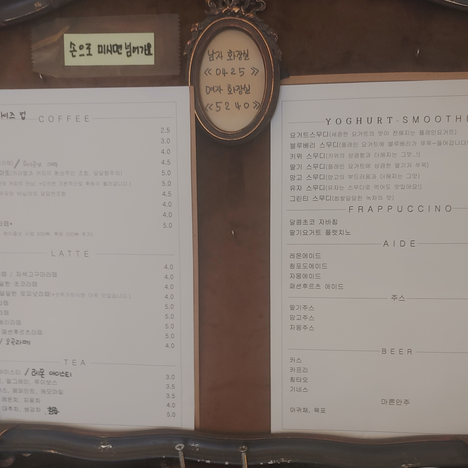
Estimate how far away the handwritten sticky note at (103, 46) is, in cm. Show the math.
Opposite edges: (64, 50), (154, 48)
Actual size ≈ 7.5 cm
Apparent size = √((154 - 64)² + (50 - 48)²) = 90 px
Focal length ≈ 530 px
Distance = focal length · actual size / apparent size = 530 · 7.5 / 90 = 44.2 cm
